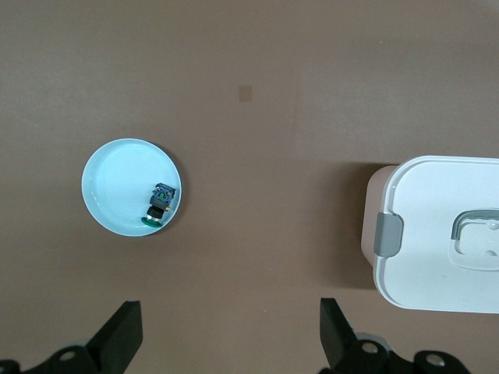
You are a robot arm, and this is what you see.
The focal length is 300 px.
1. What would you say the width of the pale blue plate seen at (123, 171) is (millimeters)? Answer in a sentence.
Width-wise, the pale blue plate seen at (123, 171) comes in at 184 millimetres.
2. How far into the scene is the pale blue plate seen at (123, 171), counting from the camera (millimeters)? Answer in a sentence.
The pale blue plate seen at (123, 171) lies at roughly 572 millimetres from the camera.
